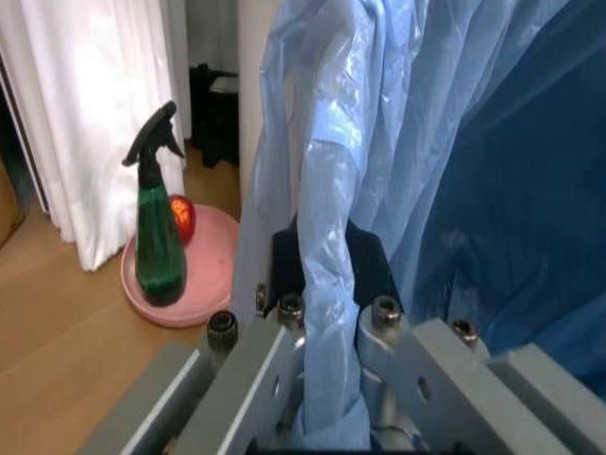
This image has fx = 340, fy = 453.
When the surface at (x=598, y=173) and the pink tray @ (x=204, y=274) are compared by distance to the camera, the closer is the surface at (x=598, y=173).
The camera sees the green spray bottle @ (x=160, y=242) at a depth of 50.4 cm.
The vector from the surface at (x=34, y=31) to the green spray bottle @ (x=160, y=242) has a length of 24.7 cm.
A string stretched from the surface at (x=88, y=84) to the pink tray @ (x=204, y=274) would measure 27.7 cm.
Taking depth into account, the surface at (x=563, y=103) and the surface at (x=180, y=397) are 21.0 cm apart.
